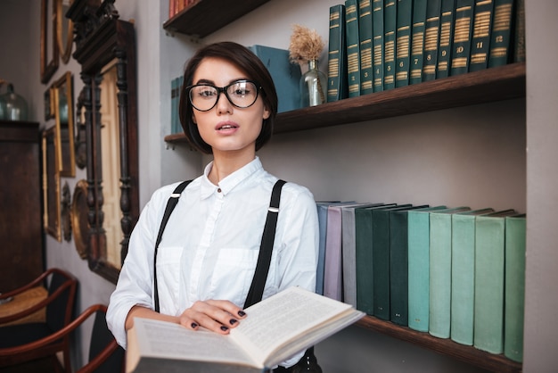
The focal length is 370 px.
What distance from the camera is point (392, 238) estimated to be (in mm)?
840

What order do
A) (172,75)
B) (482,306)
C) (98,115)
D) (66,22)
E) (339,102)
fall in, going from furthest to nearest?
1. (66,22)
2. (98,115)
3. (172,75)
4. (339,102)
5. (482,306)

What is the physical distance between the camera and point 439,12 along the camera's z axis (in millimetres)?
782

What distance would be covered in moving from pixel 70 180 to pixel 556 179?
3.30 meters

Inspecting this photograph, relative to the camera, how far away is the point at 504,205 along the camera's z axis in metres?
0.86

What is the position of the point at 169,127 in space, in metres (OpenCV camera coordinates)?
(-0.50, -0.27, 1.68)

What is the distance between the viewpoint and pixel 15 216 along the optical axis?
3.58 meters

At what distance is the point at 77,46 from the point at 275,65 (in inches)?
70.5

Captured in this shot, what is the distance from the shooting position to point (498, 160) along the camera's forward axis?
87 centimetres

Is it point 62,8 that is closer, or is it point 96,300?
point 96,300

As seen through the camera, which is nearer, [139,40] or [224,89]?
[224,89]

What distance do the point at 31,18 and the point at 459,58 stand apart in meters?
5.05

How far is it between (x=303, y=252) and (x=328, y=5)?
0.82 m

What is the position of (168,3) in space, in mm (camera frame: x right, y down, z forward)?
(-502, -835, 1671)

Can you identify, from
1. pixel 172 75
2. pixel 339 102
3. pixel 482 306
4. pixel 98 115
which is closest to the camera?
pixel 482 306

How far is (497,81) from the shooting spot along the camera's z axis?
2.16 ft

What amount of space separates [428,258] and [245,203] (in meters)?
0.47

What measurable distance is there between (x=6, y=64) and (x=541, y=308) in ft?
17.9

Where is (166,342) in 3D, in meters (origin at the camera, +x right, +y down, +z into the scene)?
(-0.17, 0.24, 0.56)

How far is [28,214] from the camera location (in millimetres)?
3662

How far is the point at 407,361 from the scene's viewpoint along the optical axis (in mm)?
1045

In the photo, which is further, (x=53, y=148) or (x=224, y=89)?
(x=53, y=148)

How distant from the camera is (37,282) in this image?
10.0 feet
